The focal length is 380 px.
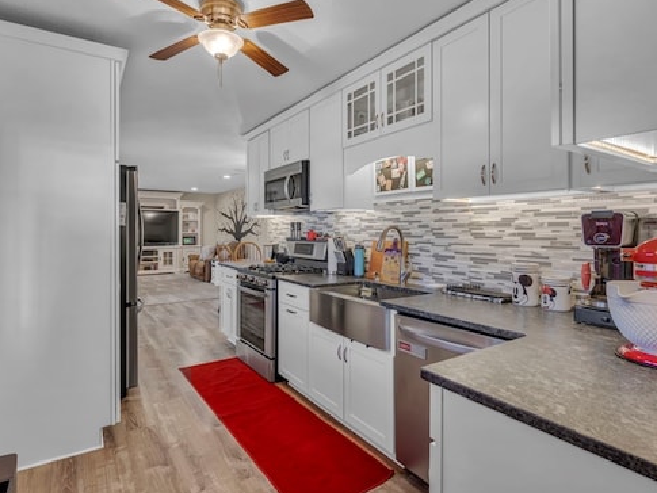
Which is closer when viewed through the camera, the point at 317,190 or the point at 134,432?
the point at 134,432

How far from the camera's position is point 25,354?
79.1 inches

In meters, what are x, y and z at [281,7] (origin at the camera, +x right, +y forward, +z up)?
(-0.21, 1.70, 1.07)

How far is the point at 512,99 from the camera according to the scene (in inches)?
71.7

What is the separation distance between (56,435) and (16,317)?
27.5 inches

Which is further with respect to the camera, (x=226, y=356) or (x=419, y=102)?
(x=226, y=356)

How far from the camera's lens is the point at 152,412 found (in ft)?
8.58

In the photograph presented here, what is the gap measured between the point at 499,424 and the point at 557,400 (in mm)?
135

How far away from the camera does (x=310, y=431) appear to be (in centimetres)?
239

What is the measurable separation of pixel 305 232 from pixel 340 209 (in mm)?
1032

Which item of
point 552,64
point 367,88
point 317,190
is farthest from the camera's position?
point 317,190

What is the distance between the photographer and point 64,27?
216cm

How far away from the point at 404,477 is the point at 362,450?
0.31m

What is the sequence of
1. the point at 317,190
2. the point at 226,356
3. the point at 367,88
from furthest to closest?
the point at 226,356 → the point at 317,190 → the point at 367,88

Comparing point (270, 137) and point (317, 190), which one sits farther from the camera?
point (270, 137)

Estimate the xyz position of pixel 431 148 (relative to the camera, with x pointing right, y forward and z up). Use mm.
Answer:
(596, 2220, 571)

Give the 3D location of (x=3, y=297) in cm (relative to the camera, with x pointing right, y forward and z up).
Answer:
(-170, 194, -27)

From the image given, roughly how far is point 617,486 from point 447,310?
3.56 ft

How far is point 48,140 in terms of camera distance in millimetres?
2053

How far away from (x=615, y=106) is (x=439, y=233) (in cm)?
182

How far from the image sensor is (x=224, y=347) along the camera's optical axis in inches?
161

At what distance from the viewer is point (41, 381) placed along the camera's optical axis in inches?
80.8

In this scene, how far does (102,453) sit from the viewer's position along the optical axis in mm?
2139
